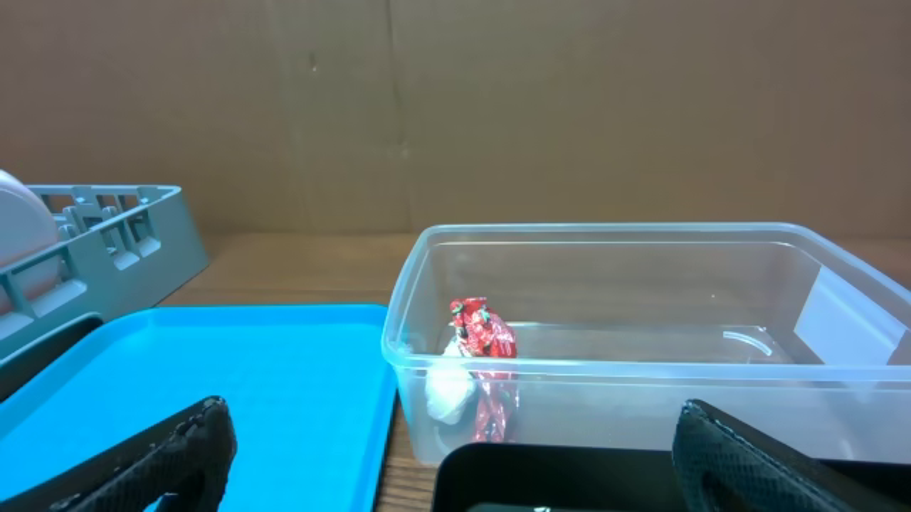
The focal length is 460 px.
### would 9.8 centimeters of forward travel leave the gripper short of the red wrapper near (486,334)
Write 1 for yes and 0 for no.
1

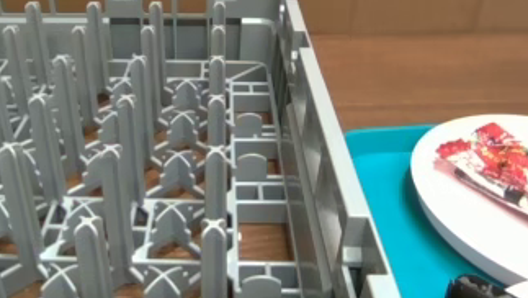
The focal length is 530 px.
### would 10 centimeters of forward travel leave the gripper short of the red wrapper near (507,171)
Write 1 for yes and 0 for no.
1

